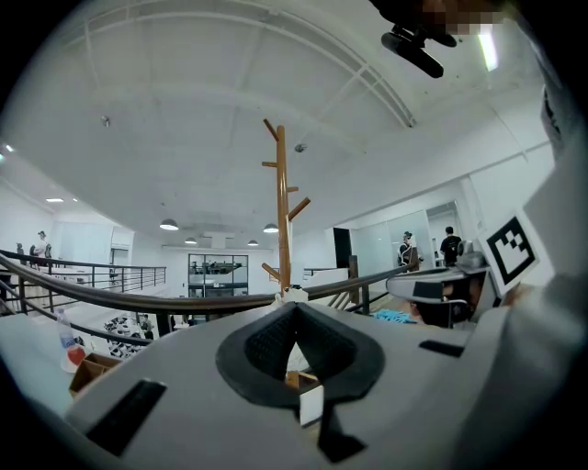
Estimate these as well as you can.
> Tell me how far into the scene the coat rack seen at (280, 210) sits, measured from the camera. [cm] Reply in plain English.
That's 42 cm.
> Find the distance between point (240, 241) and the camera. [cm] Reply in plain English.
It's 703 cm away.
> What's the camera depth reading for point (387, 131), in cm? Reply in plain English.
Estimated at 223 cm.
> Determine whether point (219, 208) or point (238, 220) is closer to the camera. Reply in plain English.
I'd say point (219, 208).
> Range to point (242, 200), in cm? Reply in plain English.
Maybe 445 cm.
